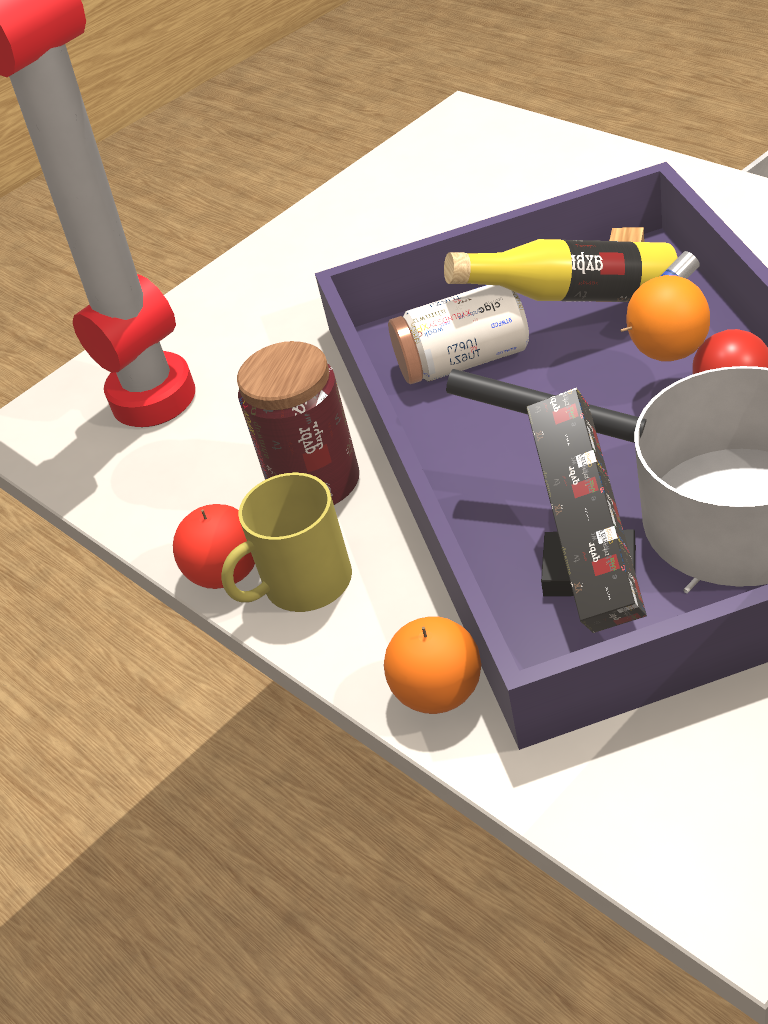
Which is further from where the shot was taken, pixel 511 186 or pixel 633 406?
pixel 511 186

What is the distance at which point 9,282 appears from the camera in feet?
10.462

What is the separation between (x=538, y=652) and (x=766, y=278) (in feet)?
1.468

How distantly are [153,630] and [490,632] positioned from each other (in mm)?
1367

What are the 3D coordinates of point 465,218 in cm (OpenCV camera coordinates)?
(9.6, -34.5, 156.9)

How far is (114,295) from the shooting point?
1.296 meters

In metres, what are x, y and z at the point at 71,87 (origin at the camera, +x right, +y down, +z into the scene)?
(-0.269, -0.365, 1.148)

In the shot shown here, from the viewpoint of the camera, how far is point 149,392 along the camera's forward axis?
1.379 metres

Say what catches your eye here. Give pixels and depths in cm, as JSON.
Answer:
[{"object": "box", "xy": [585, 512], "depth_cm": 105.6}, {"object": "mug", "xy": [297, 558], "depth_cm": 112.4}]

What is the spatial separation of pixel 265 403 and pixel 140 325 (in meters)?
0.232

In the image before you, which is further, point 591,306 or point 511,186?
point 511,186

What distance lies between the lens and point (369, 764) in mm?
2016

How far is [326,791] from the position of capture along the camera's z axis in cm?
199.6

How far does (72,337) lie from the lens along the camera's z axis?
2975 millimetres

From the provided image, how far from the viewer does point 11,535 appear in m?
2.536

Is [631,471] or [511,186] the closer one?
[631,471]

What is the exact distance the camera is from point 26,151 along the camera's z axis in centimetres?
349.0

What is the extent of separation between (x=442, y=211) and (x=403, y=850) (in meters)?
0.897
